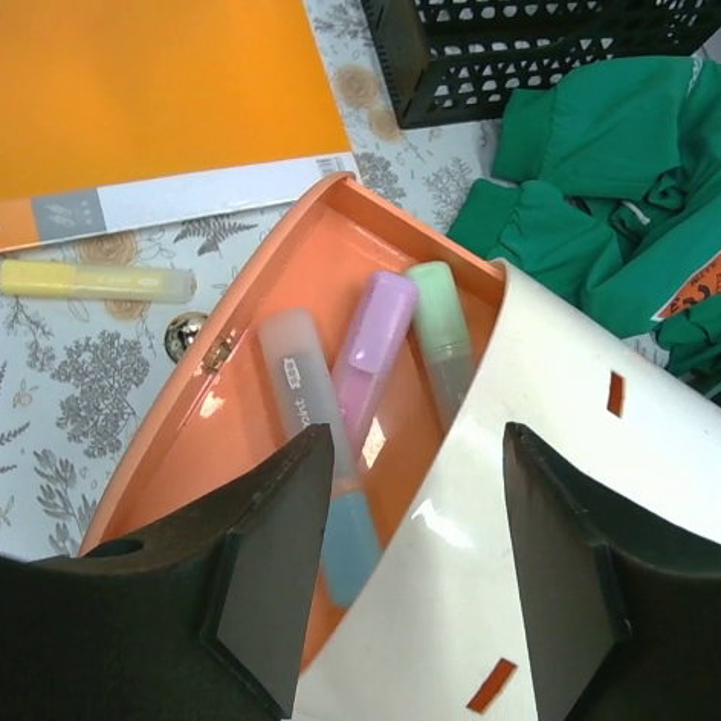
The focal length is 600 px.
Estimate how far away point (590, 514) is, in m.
0.088
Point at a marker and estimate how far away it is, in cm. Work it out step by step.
Position in the image: (382, 316)
Edges: (344, 417), (399, 274)
Apparent size = sqrt((399 - 344)^2 + (417 - 274)^2) = 153 px
True size ≈ 6.6 cm
Distance from the camera = focal length * true size / apparent size = 600 * 6.6 / 153 = 25.9 cm
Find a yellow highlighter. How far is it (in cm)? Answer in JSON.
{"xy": [35, 278], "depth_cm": 38.9}
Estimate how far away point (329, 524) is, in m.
0.224
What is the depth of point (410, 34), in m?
0.436
